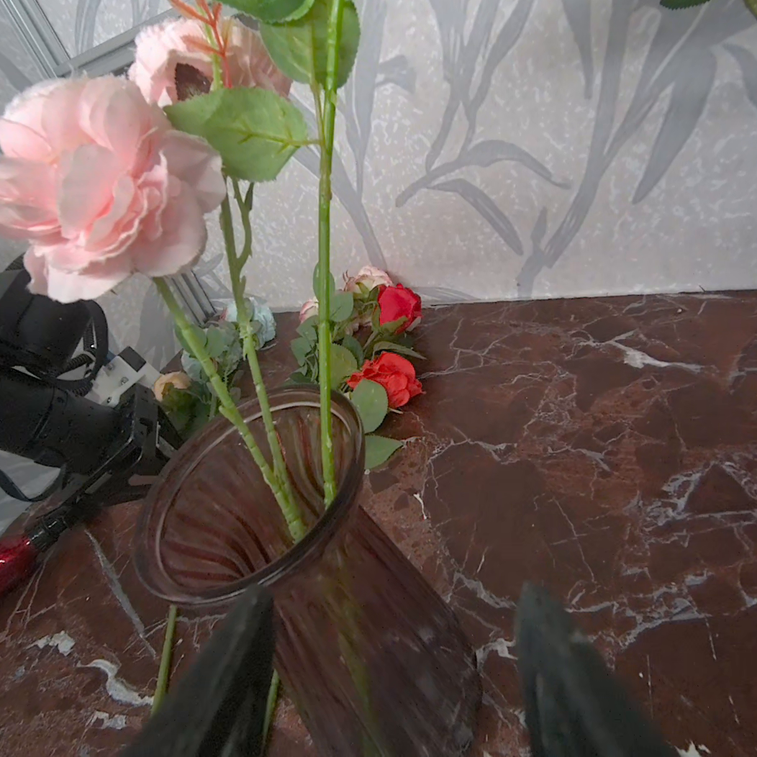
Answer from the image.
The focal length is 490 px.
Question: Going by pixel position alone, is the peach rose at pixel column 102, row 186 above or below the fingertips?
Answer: above

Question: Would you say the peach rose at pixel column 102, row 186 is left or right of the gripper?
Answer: left

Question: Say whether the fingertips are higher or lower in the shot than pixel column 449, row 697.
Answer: higher

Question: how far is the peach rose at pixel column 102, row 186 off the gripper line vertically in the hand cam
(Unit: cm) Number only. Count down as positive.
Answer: -5.7

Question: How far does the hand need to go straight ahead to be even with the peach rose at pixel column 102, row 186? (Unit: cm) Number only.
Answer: 9.3

